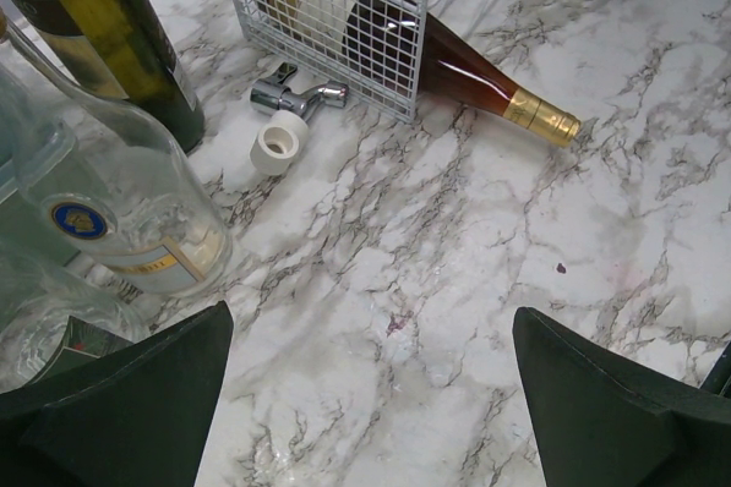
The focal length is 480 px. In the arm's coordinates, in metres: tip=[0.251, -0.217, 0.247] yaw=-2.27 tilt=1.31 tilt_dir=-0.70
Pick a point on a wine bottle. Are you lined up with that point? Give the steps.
Wine bottle: pixel (88, 7)
Spot straight below the gripper: (378, 414)
Error right in the image ~ -0.183 m
Error up in the image ~ 0.220 m
Image right, in the arm's axes = (cos(yaw), sin(yaw)) = (cos(-2.27), sin(-2.27)) = (-0.644, -0.765)
Image up, in the arm's axes = (-sin(yaw), cos(yaw)) = (0.765, -0.644)
Move = error right * image right + error up * image up = -0.183 * (-0.644, -0.765) + 0.220 * (0.765, -0.644) = (0.286, -0.002) m
New position = tip + move = (0.251, -0.217) + (0.286, -0.002) = (0.537, -0.219) m
Distance to move = sqrt(0.286**2 + (-0.002)**2) = 0.286 m
Lined up (within 0.02 m)? 0.286 >= 0.02, so no
